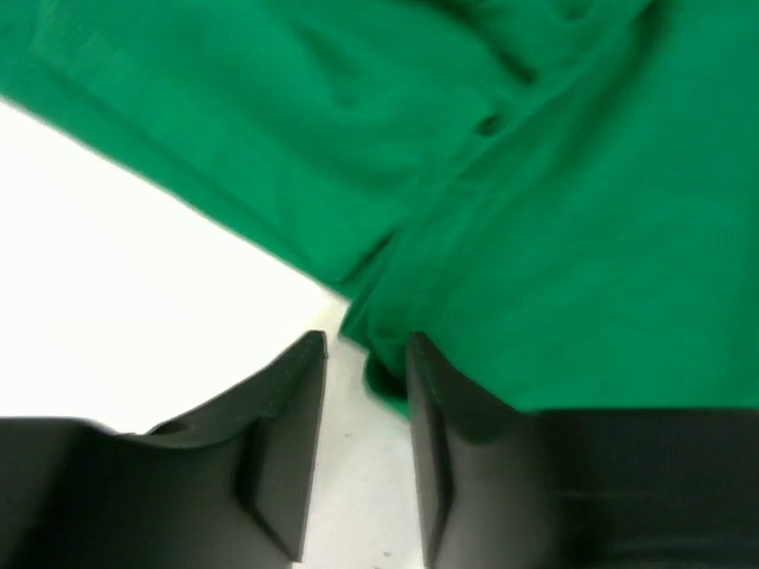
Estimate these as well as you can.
> Looking at this frame, should the TCP go left to align with the green cloth at pixel (x=520, y=178)?
(a) No
(b) Yes
(a)
> would 11 cm of forward travel leave the gripper short of the green cloth at pixel (x=520, y=178)
(a) No
(b) Yes
(a)
